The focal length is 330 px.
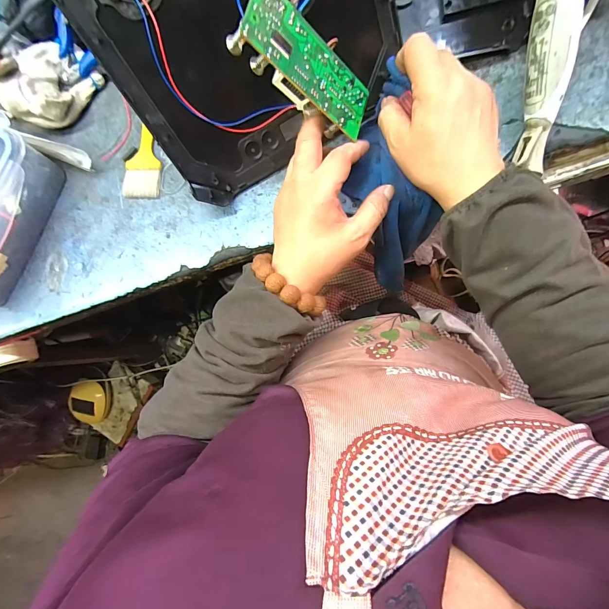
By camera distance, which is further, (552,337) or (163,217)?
(163,217)

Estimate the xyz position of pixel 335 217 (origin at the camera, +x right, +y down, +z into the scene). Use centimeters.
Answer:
(2.9, -7.8, 30.4)

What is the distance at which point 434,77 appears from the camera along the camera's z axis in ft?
0.91

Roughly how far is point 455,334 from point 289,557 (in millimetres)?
387

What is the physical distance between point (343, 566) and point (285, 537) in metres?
0.03

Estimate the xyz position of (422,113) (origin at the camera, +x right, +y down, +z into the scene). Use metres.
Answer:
(0.101, -0.161, 0.287)

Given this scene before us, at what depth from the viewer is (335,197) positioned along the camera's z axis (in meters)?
0.30

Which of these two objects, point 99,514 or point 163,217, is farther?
point 163,217

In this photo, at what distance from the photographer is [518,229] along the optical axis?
0.898 ft

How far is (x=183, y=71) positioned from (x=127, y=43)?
0.655ft

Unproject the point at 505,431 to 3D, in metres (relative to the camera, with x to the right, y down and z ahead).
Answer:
(0.142, 0.090, 0.225)

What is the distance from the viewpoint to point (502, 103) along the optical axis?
0.35 m

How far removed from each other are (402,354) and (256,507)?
0.700 ft

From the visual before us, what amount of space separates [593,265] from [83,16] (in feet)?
1.50

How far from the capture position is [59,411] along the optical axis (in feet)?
3.67

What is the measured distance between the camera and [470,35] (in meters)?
0.36

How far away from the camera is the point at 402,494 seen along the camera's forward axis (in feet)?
0.62

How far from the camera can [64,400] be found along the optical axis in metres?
1.11

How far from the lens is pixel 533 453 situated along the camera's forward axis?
18.1cm

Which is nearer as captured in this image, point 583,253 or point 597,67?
point 583,253

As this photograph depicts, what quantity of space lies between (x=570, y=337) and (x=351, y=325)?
216 millimetres

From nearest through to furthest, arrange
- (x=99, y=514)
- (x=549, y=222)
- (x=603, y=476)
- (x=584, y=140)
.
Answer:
(x=603, y=476), (x=99, y=514), (x=549, y=222), (x=584, y=140)

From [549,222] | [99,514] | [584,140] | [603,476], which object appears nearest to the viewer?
[603,476]
